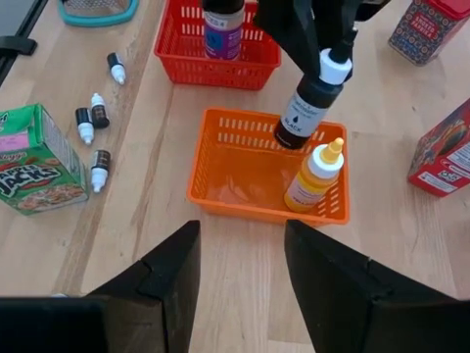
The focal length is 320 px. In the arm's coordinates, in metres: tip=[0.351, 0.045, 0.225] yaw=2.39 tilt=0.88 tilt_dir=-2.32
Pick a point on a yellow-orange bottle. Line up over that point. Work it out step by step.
Yellow-orange bottle: pixel (316, 176)
Where the gripper would land: (223, 314)
Error right in the image: about 0.080 m
Error up in the image: about 0.101 m
Image right, in the arm's axes = (cos(yaw), sin(yaw)) = (cos(2.39), sin(2.39)) = (-0.731, 0.683)
Image up, in the arm's axes = (-sin(yaw), cos(yaw)) = (-0.683, -0.731)
Move = error right * image right + error up * image up = 0.080 * (-0.731, 0.683) + 0.101 * (-0.683, -0.731) = (-0.127, -0.019) m
Goal = tip + move = (0.351, 0.045) + (-0.127, -0.019) = (0.224, 0.026) m
Distance to move = sqrt((-0.127)^2 + (-0.019)^2) = 0.128 m
Lined up before the move (within 0.02 m)? 0.128 >= 0.02, so no
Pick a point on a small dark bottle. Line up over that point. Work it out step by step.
Small dark bottle: pixel (307, 98)
Where the gripper would land: (223, 314)
Error right in the image: about 0.068 m
Error up in the image: about 0.148 m
Image right, in the arm's axes = (cos(yaw), sin(yaw)) = (cos(2.39), sin(2.39)) = (-0.731, 0.683)
Image up, in the arm's axes = (-sin(yaw), cos(yaw)) = (-0.683, -0.731)
Move = error right * image right + error up * image up = 0.068 * (-0.731, 0.683) + 0.148 * (-0.683, -0.731) = (-0.151, -0.062) m
Goal = tip + move = (0.351, 0.045) + (-0.151, -0.062) = (0.200, -0.017) m
Distance to move = sqrt((-0.151)^2 + (-0.062)^2) = 0.163 m
Lined up before the move (within 0.02 m)? 0.163 >= 0.02, so no
